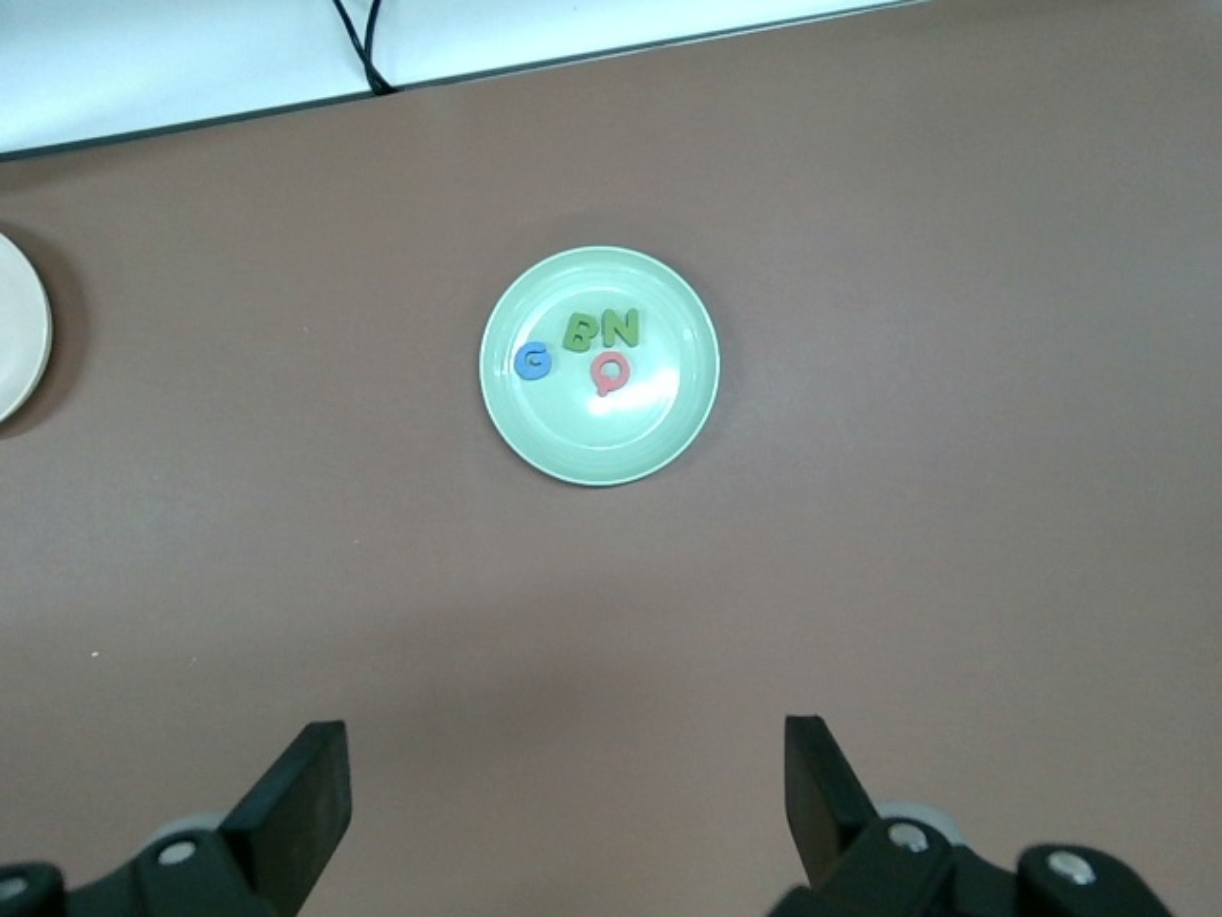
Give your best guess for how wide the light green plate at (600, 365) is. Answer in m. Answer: 0.198 m or so.
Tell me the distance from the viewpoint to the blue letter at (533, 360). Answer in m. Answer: Looks like 0.631 m.
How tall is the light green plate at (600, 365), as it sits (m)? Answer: Its top is 0.017 m up.
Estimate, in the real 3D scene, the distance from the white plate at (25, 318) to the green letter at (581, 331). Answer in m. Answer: Straight line: 0.487 m.
